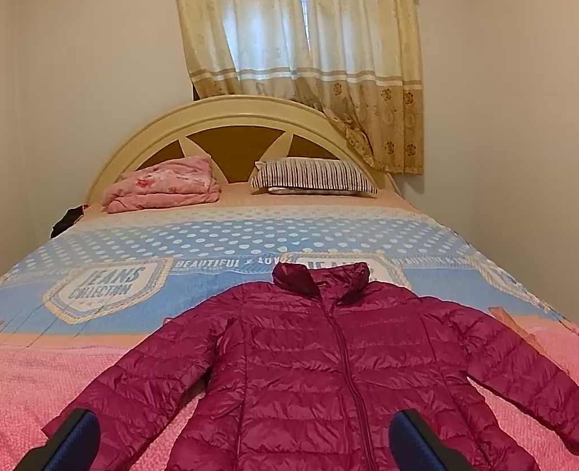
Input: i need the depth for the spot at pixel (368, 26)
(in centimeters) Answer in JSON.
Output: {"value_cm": 184.5}
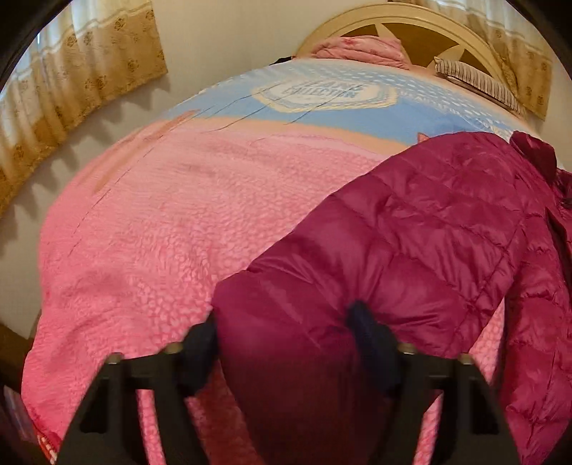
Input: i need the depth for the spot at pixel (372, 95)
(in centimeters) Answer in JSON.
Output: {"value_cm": 37.0}
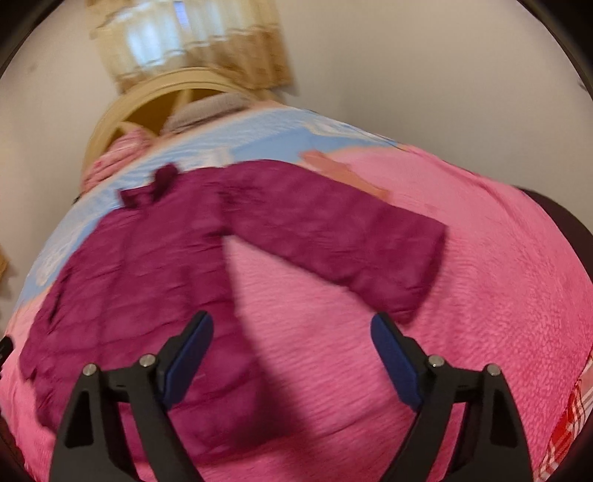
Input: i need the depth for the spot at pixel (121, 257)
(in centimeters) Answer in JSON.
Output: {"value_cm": 31.6}
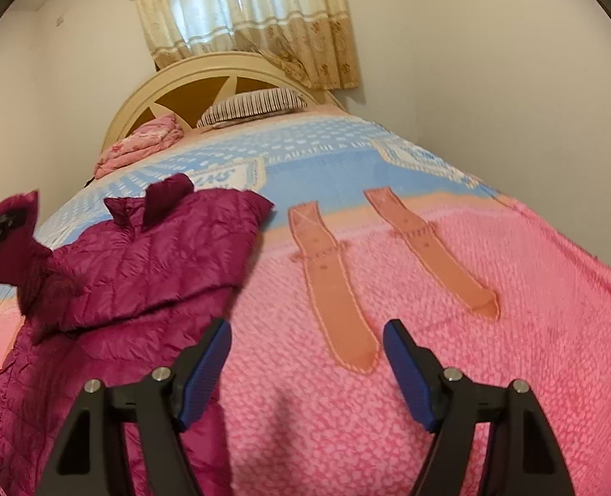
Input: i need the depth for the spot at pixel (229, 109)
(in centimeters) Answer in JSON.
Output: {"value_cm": 129.3}
